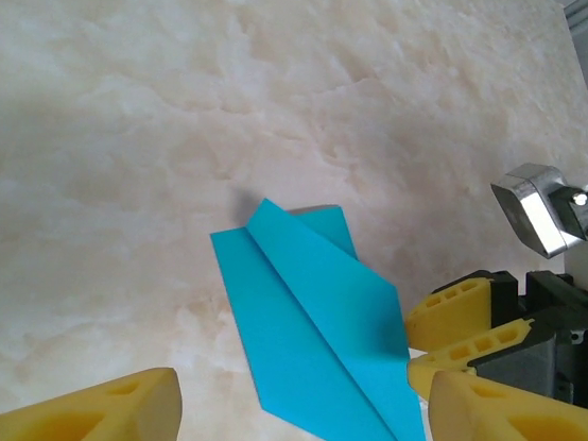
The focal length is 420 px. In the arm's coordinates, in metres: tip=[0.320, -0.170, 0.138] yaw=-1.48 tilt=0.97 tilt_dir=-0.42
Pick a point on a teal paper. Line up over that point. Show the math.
Teal paper: at (320, 322)
Where the gripper would land: (146, 388)
Error right in the image ≈ 0.091 m
Error up in the image ≈ 0.037 m
Image right, in the arm's axes = (cos(yaw), sin(yaw)) = (cos(-1.48), sin(-1.48)) = (0.091, -0.996)
Image up, in the arm's axes = (-sin(yaw), cos(yaw)) = (0.996, 0.091)
Move = error right × image right + error up × image up = 0.091 × (0.091, -0.996) + 0.037 × (0.996, 0.091) = (0.045, -0.087) m
Goal = tip + move = (0.320, -0.170) + (0.045, -0.087) = (0.365, -0.257) m
Distance to move = √(0.045² + (-0.087)²) = 0.098 m
Lined up before the move (within 0.02 m)? 0.098 ≥ 0.02, so no
